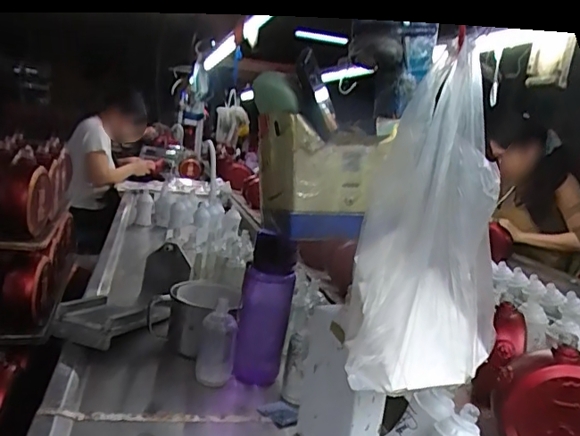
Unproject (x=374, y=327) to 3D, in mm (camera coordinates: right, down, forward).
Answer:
(75, 97, 468)

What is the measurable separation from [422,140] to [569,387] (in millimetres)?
346

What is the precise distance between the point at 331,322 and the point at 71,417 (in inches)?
12.93

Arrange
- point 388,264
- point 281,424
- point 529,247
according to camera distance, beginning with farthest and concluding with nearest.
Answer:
point 529,247 → point 281,424 → point 388,264

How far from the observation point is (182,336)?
32.22 inches

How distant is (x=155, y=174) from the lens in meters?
2.482

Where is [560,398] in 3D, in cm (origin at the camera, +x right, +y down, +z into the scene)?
(31.1, 20.7, 60.8)

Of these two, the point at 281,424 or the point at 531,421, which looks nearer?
the point at 531,421

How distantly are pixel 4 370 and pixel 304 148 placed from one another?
0.655 meters

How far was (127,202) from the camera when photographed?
7.501 feet

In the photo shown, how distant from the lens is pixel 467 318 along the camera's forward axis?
0.522 meters

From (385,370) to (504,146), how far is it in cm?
205.5

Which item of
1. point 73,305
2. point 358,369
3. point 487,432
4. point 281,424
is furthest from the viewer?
point 73,305

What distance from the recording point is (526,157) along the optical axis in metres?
2.387

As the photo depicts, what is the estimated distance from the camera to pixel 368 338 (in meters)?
0.468

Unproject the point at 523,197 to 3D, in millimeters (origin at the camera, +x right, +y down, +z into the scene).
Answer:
(954, -86, 2167)

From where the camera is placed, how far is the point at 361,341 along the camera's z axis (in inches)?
18.53

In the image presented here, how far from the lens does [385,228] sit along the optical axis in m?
0.532

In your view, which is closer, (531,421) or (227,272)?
(531,421)

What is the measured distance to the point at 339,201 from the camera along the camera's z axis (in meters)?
0.585

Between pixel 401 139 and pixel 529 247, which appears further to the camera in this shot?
pixel 529 247

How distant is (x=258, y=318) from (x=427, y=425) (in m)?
0.296

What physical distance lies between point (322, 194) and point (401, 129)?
0.119 metres
